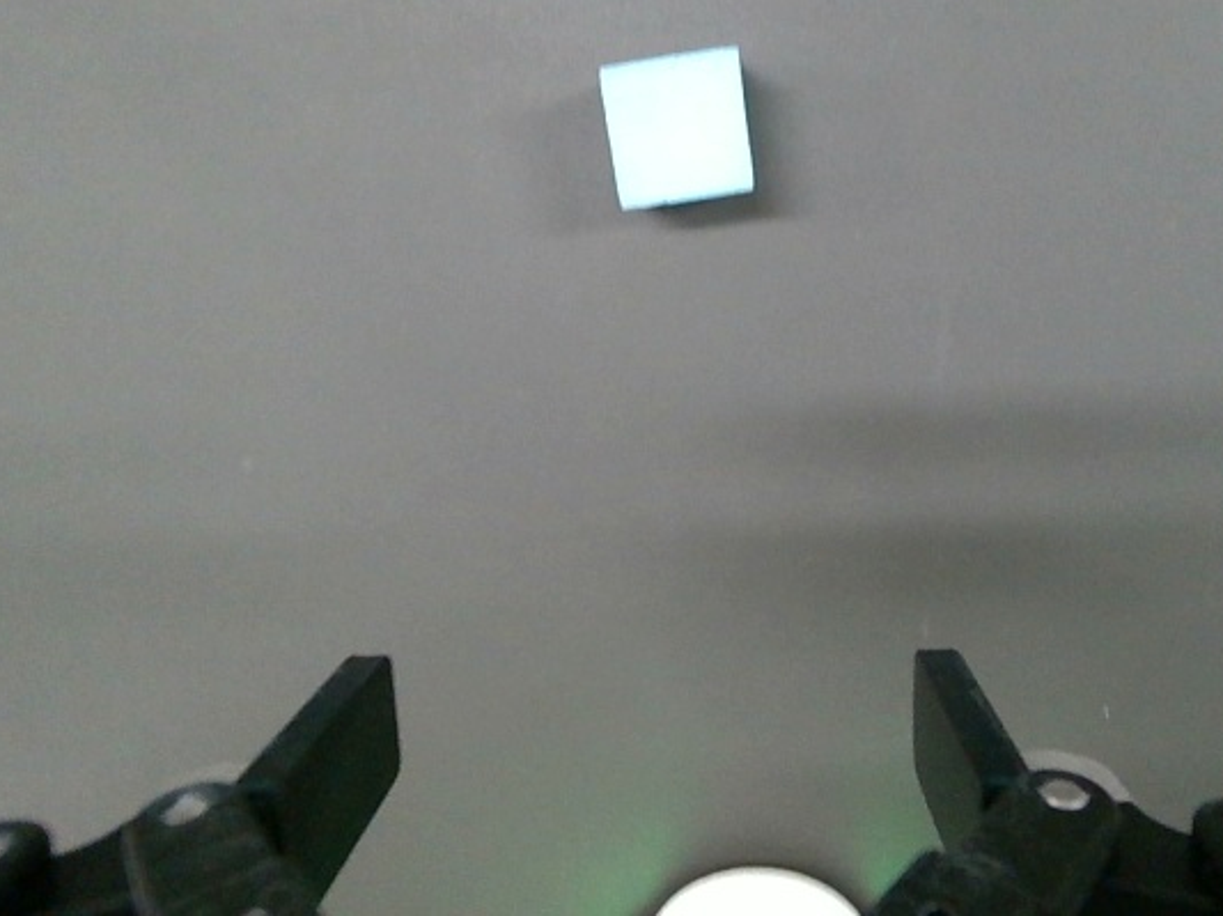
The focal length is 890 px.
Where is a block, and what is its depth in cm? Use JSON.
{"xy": [673, 106], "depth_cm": 38.0}
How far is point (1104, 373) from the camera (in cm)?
45.4
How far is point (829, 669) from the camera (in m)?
0.504
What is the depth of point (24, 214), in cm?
46.3
